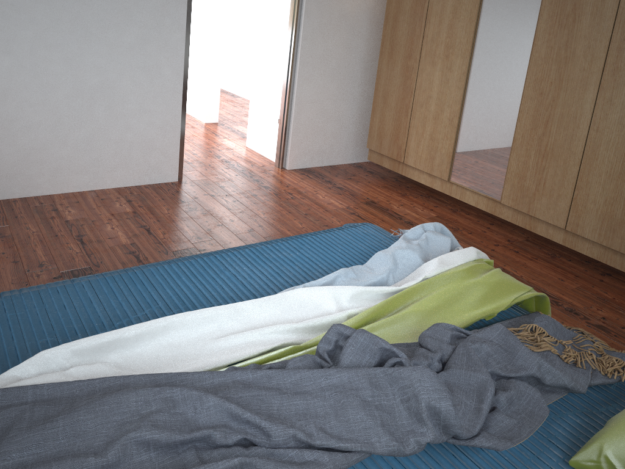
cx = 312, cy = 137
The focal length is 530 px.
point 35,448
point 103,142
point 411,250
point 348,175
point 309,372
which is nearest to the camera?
point 35,448

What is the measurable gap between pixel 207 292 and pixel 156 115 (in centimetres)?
198

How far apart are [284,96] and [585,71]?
218 centimetres

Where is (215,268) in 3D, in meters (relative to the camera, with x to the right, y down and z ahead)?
(-0.37, 0.50, 2.05)

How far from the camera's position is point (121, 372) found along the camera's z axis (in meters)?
1.34

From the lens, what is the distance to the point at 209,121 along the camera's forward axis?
5.67m

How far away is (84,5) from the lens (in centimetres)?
317

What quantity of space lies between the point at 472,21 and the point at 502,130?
0.75 metres

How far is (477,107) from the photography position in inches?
140

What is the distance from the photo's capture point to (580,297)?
9.15 feet

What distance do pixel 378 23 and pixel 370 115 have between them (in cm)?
80

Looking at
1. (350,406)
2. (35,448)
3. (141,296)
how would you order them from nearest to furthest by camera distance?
(35,448)
(350,406)
(141,296)

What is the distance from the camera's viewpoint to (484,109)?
11.5 feet

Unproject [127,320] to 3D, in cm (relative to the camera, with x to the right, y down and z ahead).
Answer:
(-58, 57, 166)

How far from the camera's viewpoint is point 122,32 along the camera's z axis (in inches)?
131

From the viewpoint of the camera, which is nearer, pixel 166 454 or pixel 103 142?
pixel 166 454

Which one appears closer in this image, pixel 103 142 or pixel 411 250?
pixel 411 250

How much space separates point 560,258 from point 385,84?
70.1 inches

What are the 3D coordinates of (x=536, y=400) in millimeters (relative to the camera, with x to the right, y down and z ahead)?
(586, 688, 1392)

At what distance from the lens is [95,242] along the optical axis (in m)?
2.78

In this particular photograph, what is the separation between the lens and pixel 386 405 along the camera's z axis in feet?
3.99

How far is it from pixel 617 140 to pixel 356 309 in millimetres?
1918

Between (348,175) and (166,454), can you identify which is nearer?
(166,454)
